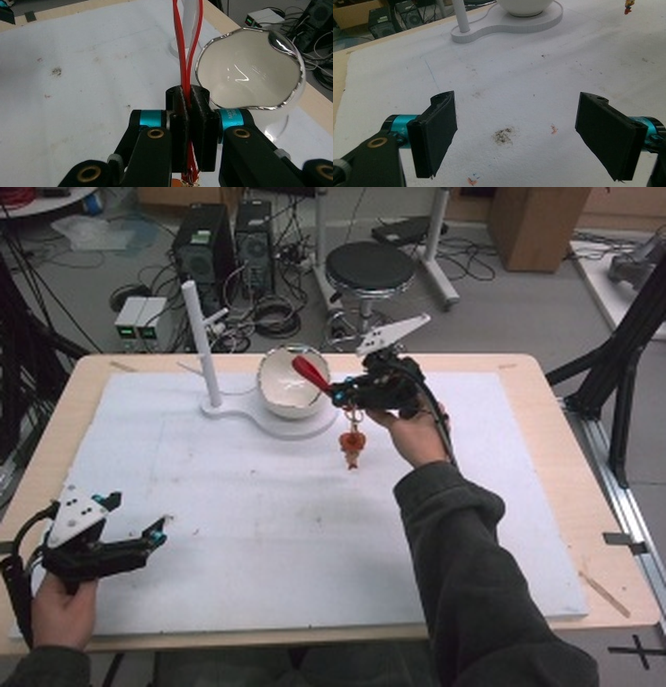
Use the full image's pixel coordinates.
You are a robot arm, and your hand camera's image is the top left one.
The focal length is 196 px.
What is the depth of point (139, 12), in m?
0.472
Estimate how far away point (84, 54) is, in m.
0.381
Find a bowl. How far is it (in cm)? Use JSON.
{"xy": [245, 77], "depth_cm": 29.9}
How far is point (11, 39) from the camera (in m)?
0.406
